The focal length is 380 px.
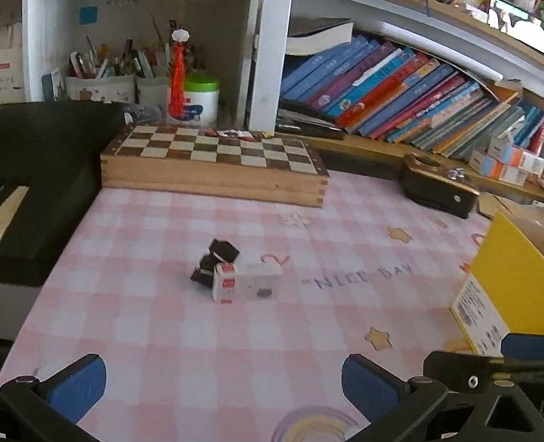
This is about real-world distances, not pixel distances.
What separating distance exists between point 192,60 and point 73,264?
0.526 meters

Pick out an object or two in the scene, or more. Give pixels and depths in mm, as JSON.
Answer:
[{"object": "pink checked tablecloth", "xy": [161, 326], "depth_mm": 274}, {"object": "small white box", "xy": [247, 282], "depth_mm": 306}, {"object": "wooden chessboard", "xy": [216, 163], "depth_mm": 447}, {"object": "dark brown case", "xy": [438, 185], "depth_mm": 551}, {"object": "yellow box", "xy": [539, 286], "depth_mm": 242}]

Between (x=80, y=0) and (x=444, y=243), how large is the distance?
85.2cm

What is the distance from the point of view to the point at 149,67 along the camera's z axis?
67.6cm

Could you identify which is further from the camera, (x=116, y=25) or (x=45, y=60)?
(x=116, y=25)

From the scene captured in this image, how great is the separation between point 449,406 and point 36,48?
2.434 feet

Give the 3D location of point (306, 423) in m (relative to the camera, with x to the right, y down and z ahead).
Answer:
(0.026, 0.132, 0.223)

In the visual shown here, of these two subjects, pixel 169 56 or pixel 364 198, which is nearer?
pixel 364 198

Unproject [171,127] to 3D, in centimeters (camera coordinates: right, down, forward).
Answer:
(-14.7, -14.2, 53.9)

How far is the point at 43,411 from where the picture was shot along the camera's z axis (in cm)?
6.5

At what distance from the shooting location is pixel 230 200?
1.523 ft

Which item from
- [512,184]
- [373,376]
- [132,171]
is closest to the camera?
[373,376]

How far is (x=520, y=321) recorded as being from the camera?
25.6 centimetres

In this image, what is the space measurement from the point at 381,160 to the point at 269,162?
261 millimetres

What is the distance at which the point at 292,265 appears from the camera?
372 mm

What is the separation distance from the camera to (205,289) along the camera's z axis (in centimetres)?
32.1

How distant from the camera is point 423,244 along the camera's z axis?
463 mm

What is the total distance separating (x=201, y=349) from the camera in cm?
26.2
